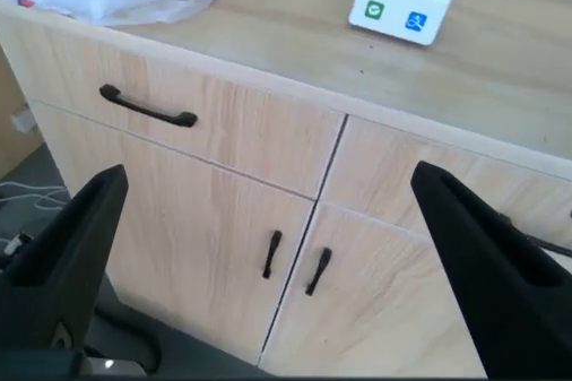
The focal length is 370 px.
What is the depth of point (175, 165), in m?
0.500
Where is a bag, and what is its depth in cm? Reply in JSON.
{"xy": [106, 6], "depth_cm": 32.2}
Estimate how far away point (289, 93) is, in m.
0.356
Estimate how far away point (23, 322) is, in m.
0.064
